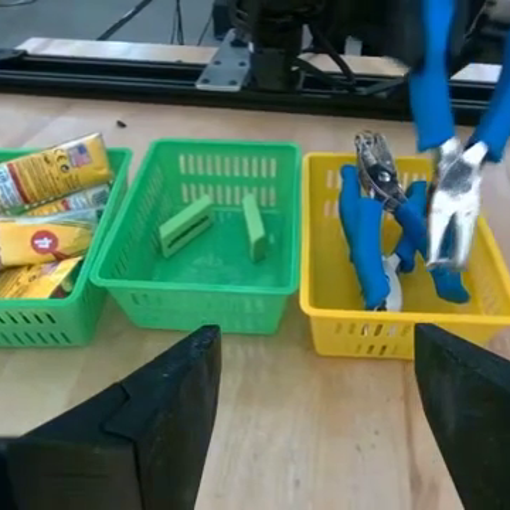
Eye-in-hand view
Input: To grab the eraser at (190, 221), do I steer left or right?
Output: left
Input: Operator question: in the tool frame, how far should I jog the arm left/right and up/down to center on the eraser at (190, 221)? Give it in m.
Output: left: 0.071; down: 0.035
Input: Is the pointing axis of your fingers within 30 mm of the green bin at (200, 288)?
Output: nope
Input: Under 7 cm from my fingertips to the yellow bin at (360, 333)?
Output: nope
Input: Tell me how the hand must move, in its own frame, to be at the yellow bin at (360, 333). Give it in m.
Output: right: 0.038; down: 0.068; forward: 0.125
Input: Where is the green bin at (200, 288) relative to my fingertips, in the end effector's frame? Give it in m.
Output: left: 0.048; down: 0.042; forward: 0.126
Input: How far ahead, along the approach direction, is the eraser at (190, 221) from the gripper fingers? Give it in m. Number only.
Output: 0.234
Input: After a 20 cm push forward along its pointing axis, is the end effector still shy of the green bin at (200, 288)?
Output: nope
